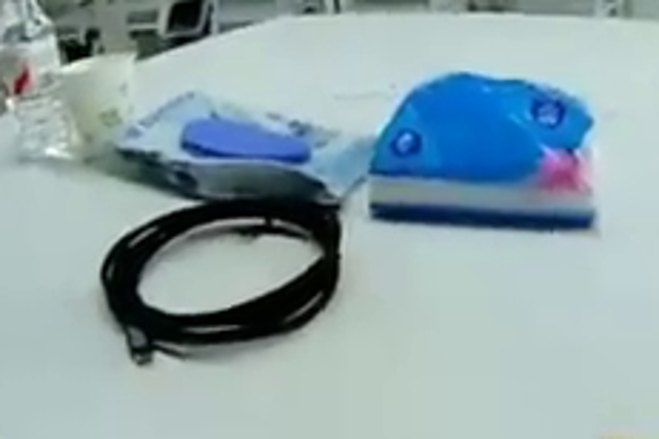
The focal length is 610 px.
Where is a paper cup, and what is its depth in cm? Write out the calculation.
Pixel: (101, 84)
Edge pixels: (96, 58), (96, 152)
Apparent span = 152 - 58 = 94 px
True span ≈ 8.2 cm
Depth = focal length * true span / apparent span = 610 * 8.2 / 94 = 53.2 cm
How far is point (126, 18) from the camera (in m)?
3.746
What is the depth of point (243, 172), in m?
0.397
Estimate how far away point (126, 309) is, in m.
0.276
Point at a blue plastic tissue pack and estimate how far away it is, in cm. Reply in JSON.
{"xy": [209, 149], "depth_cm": 44.2}
